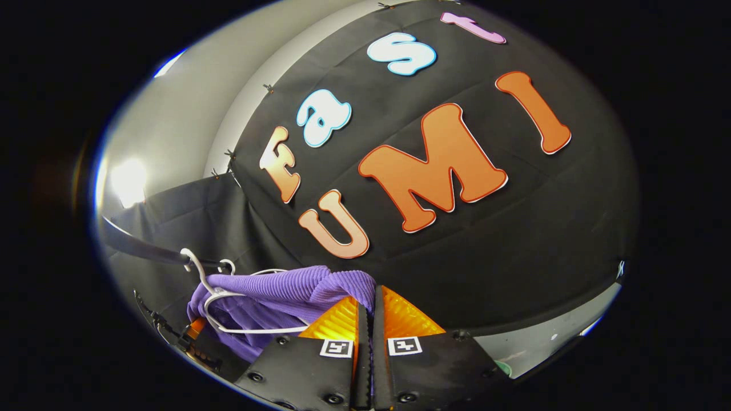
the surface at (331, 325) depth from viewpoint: 9 centimetres
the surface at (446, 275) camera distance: 64 centimetres
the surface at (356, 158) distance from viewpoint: 61 centimetres
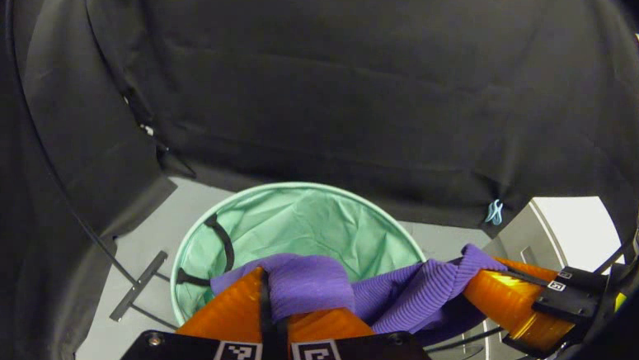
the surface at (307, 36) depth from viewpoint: 59 centimetres
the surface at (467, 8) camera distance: 49 centimetres
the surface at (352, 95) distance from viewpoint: 72 centimetres
